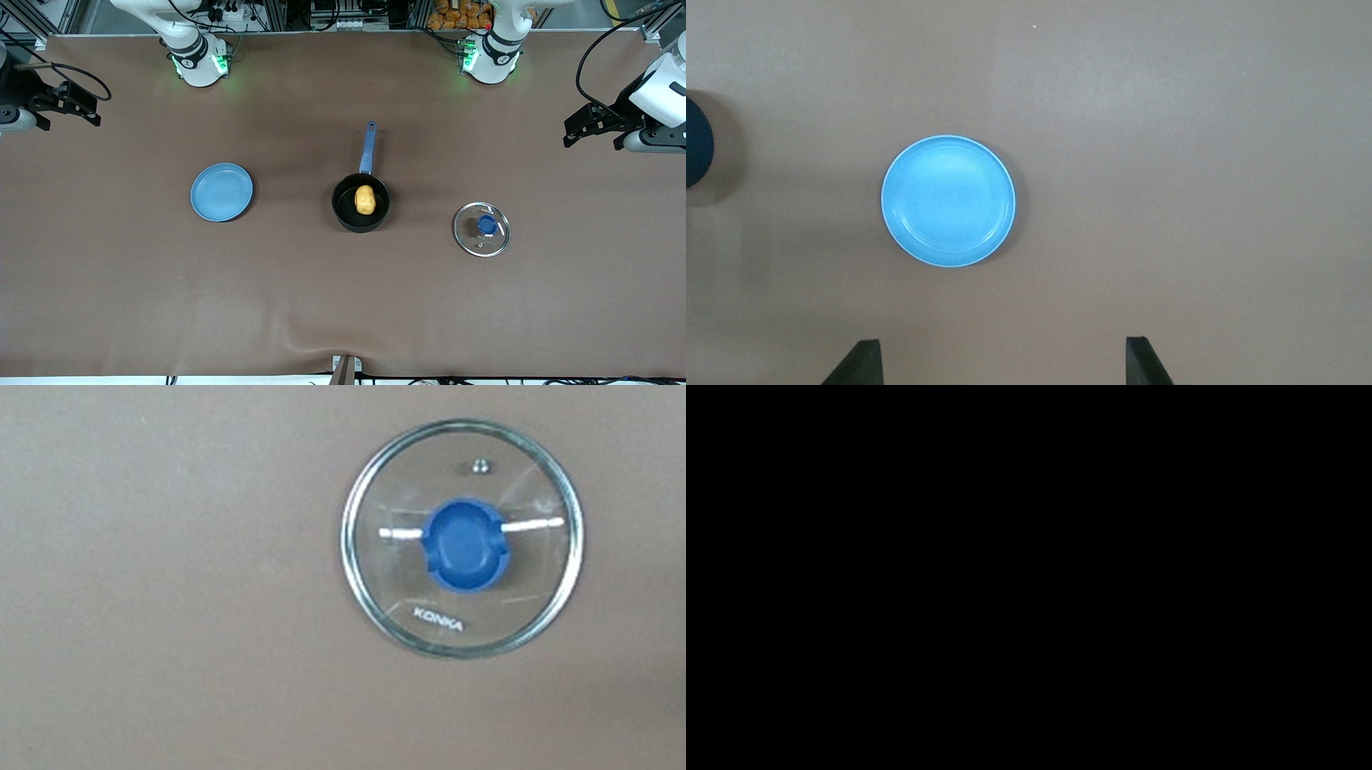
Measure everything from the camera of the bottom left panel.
(1) how wide the lid at pixel 463,538 is (millimeters)? Answer in JSON.
Solution: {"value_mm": 174}
(2) In this picture, how far from the camera is the lid at pixel 463,538 (millimeters)? Answer in JSON.
Solution: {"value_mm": 554}
